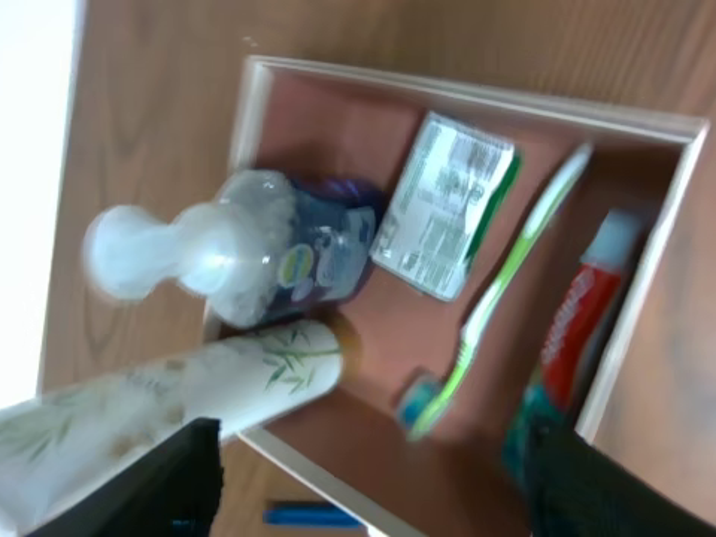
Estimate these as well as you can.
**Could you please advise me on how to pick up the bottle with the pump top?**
Please grip it gently around its body and keep clear of the pump, so that nothing is squirted out.

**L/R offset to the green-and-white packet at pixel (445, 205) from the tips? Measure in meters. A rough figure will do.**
right: 0.04 m

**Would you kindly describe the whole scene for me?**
An open box with a brown inside and a pale rim sits on a wooden surface, holding what look like toiletries: a pump bottle, a white packet with a green edge, a green-and-white toothbrush and a red tube. A pale tube with a leaf pattern lies across the edge of the box, and a blue object rests outside it. Dark gripper fingers show at the bottom of the view.

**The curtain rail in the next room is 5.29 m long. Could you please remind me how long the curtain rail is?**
It is 5.29 m long.

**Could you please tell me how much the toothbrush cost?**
I'm sorry, but a photo can't show me what the toothbrush cost.

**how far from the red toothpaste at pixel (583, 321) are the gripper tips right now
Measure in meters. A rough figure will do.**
approx. 0.16 m

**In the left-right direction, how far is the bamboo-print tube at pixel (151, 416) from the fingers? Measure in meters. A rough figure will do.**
left: 0.08 m

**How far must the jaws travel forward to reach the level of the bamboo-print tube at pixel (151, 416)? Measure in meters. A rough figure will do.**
approx. 0.07 m

